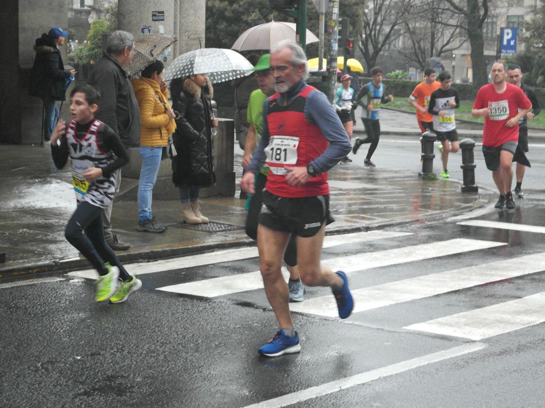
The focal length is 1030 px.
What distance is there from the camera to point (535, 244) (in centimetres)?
1067

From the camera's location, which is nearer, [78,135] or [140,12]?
[78,135]

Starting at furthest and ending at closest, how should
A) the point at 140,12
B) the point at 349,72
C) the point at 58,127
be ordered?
the point at 349,72
the point at 140,12
the point at 58,127

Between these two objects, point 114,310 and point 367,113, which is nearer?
point 114,310

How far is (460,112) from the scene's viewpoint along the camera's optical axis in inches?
1608

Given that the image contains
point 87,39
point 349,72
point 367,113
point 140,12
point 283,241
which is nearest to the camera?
point 283,241

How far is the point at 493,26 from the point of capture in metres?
78.5

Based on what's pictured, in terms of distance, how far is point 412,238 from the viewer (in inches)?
438

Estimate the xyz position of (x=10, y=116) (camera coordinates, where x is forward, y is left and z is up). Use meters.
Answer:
(17.48, 4.39, 1.47)

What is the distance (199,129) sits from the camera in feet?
36.0

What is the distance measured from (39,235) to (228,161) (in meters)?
3.87

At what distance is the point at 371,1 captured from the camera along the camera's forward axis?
66678 mm

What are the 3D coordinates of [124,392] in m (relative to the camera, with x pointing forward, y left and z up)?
(5.59, 0.80, -1.02)

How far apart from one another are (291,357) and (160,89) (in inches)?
197

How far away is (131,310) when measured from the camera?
299 inches

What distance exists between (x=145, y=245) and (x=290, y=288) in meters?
2.41

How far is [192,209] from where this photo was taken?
1133 centimetres

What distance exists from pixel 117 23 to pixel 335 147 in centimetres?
826

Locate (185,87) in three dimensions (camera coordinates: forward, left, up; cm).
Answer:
(1080, 91, 122)

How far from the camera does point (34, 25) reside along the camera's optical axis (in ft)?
57.4

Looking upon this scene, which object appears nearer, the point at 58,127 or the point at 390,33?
the point at 58,127

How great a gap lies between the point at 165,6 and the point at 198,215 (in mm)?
3621

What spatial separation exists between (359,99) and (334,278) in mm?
13386
